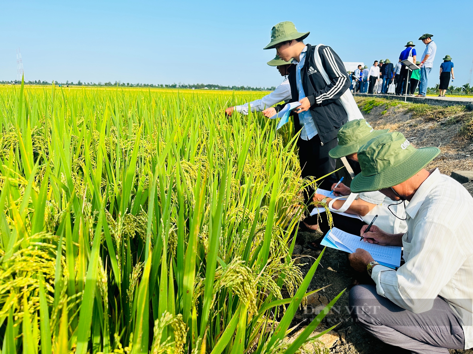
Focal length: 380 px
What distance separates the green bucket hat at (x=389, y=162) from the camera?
1.41 meters.
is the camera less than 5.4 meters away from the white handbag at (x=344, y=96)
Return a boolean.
True
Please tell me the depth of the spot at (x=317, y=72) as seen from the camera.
2.33 meters.
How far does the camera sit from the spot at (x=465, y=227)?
1.32 meters.
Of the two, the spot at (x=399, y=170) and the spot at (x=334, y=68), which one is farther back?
The spot at (x=334, y=68).
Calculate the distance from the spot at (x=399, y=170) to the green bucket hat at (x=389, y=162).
0.05 meters.
